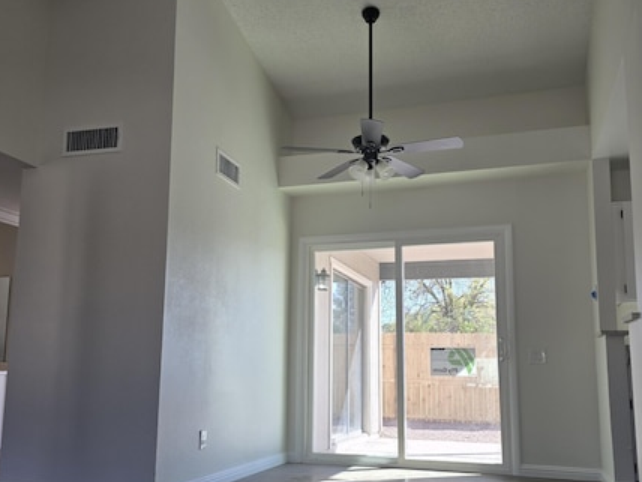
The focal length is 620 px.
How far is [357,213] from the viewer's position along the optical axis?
598 centimetres

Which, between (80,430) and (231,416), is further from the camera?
(231,416)

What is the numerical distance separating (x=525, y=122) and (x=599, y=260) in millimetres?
1505

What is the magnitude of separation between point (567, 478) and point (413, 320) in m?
1.81

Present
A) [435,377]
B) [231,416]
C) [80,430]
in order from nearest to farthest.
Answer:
1. [80,430]
2. [231,416]
3. [435,377]

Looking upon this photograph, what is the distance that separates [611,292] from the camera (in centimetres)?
451

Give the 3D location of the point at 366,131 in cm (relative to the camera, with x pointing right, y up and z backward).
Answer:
(30, 72, -416)

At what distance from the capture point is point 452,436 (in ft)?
17.6

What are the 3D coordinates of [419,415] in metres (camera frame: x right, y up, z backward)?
(0.88, -1.56, -5.50)

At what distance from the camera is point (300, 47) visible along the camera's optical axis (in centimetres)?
531

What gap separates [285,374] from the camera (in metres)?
5.78

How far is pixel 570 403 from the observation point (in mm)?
5007

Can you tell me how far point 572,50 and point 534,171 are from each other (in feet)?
3.27

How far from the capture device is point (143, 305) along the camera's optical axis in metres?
3.83

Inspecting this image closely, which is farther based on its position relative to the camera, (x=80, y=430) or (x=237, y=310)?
(x=237, y=310)

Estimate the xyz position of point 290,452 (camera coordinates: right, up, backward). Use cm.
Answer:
(-28, -196, -567)

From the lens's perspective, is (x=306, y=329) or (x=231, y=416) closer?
(x=231, y=416)

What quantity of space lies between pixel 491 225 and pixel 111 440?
359cm

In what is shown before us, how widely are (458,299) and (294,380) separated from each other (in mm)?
1691

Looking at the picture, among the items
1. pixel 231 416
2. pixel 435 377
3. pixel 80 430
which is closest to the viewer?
pixel 80 430

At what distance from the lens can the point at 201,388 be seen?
419 cm

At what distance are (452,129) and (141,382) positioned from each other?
3539 millimetres

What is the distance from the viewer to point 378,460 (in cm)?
549
